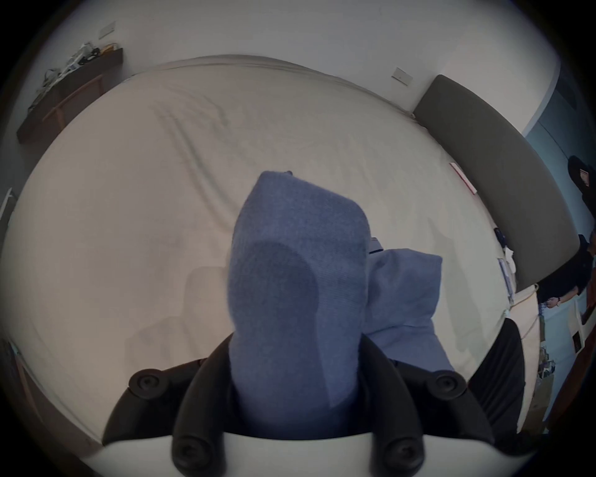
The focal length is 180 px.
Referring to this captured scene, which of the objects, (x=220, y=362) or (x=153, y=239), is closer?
(x=220, y=362)

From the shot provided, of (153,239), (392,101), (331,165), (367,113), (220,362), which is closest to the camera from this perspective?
(220,362)

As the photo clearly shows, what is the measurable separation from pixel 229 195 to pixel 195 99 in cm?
31.5

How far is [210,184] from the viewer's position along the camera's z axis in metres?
0.170

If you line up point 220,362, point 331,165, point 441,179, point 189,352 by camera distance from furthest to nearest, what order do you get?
point 441,179 → point 331,165 → point 189,352 → point 220,362

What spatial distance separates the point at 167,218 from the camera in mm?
138

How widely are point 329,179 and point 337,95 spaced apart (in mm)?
548

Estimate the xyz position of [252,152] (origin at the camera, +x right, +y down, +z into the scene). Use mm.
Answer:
(-61, -116, 211)

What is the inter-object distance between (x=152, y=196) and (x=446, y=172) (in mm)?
842

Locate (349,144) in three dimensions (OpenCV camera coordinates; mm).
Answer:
(97, -181, 299)

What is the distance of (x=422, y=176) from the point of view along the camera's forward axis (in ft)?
1.165

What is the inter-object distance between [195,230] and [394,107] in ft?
4.417

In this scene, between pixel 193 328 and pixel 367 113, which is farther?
pixel 367 113

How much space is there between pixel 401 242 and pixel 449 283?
12.4cm

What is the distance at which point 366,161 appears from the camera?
286mm

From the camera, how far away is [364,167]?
10.75 inches

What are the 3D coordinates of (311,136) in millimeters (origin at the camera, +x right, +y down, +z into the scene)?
(22, -178, 273)

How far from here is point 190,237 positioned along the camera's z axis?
0.138 m

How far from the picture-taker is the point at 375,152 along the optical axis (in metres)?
0.321

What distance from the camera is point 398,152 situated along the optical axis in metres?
0.378

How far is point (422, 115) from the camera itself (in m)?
0.918

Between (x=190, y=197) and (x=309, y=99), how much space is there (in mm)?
432
